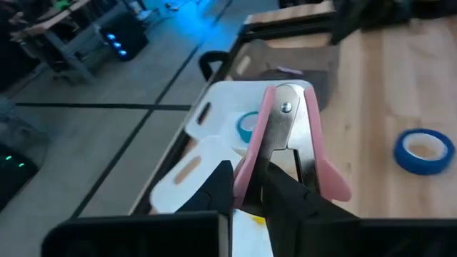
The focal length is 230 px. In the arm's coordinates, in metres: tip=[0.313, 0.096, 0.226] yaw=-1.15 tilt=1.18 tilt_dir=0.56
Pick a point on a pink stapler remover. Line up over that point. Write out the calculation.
Pink stapler remover: pixel (287, 135)
Going straight down, the gripper lands at: (251, 171)
Error right in the picture ≈ 0.020 m
Error up in the picture ≈ 0.005 m
Picture right, in the arm's axes = (cos(yaw), sin(yaw)) = (cos(-1.15), sin(-1.15)) = (0.408, -0.913)
Picture up, in the arm's axes = (-sin(yaw), cos(yaw)) = (0.913, 0.408)
Move = error right × picture right + error up × picture up = 0.020 × (0.408, -0.913) + 0.005 × (0.913, 0.408) = (0.013, -0.016) m
Goal = tip + move = (0.313, 0.096) + (0.013, -0.016) = (0.326, 0.080) m
Length of the move = √(0.013² + (-0.016)²) = 0.021 m
Lined up already (within 0.02 m)? 0.021 ≥ 0.02, so no
